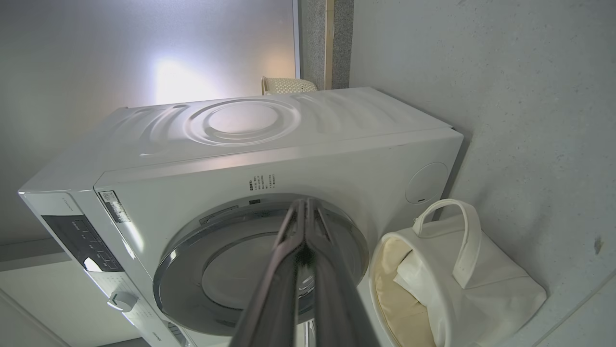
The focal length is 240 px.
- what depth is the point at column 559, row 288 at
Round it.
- The point at column 559, row 288 sits about 0.37 meters away.
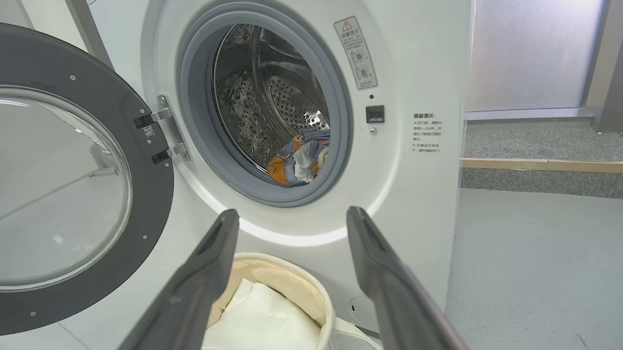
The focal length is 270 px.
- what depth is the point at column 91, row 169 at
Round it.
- The point at column 91, row 169 sits about 0.44 meters away.
